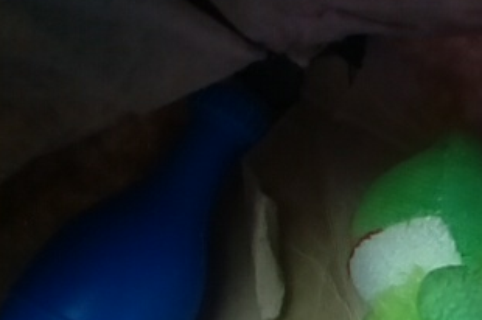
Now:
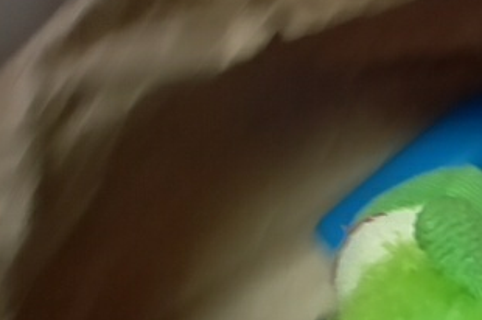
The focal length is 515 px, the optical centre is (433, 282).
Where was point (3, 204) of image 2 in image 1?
out of view
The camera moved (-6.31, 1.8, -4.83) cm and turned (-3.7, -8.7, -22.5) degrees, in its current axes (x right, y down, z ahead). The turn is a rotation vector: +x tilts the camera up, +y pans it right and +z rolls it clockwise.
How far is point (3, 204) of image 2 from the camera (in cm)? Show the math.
Same point in image 1: out of view, so can't triangulate
Depth by eye ~ 8.4 cm
